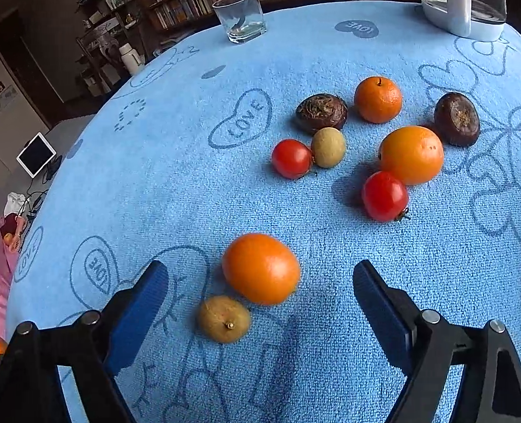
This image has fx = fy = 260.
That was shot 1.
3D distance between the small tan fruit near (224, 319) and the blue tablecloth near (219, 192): 10.1 cm.
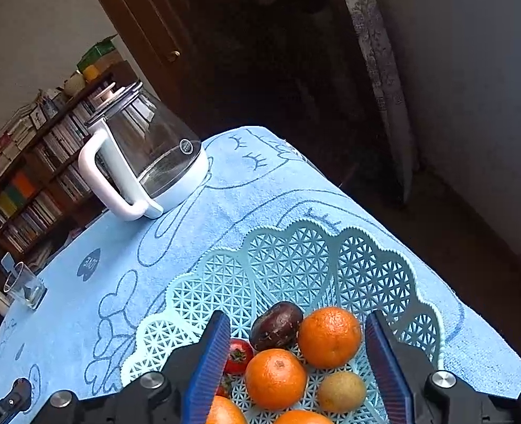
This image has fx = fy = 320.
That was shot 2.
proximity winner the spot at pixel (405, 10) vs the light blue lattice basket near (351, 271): The light blue lattice basket near (351, 271).
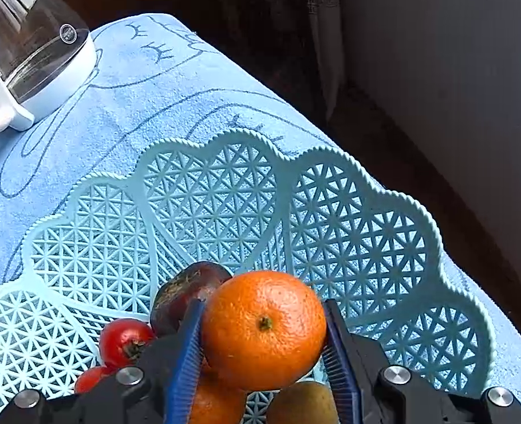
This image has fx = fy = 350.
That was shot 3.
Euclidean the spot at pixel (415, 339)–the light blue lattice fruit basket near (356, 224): 4.9 cm.
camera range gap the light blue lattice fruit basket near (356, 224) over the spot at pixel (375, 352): 4.9 cm.
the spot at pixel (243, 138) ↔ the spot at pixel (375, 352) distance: 10.2 cm.
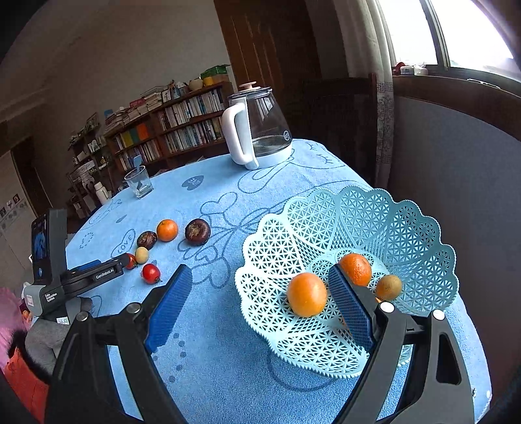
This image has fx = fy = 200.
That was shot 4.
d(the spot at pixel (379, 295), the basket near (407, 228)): 8.9 cm.
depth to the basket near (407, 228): 18.6 cm.
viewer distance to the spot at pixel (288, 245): 23.3 cm.
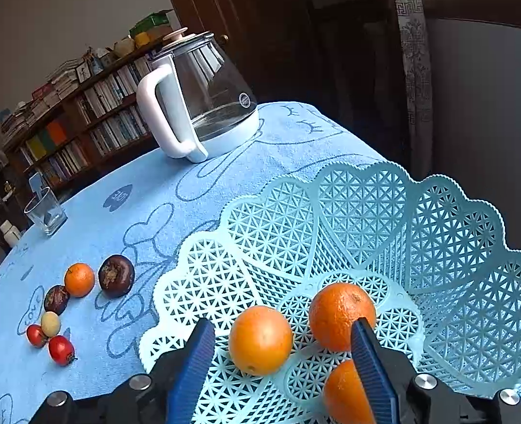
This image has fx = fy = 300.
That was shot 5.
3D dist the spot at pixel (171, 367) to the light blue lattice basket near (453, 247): 17.1 cm.
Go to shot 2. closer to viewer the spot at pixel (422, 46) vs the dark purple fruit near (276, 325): The dark purple fruit near (276, 325).
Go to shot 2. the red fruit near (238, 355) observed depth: 20.6 cm.
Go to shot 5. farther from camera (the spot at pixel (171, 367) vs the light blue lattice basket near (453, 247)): The light blue lattice basket near (453, 247).
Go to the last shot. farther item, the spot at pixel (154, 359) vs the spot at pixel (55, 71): The spot at pixel (55, 71).
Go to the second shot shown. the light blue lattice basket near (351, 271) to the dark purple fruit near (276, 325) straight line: 6.2 cm.
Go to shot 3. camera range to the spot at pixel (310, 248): 15.1 cm.
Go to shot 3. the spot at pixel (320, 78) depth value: 105.3 cm.
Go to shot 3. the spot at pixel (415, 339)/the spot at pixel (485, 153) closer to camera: The spot at pixel (415, 339).
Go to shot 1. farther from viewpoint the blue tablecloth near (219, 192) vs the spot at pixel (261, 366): The blue tablecloth near (219, 192).
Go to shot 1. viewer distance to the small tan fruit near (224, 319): 12.3 cm.
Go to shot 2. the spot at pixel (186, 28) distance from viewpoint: 159.7 cm.
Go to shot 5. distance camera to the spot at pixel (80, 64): 149.8 cm.
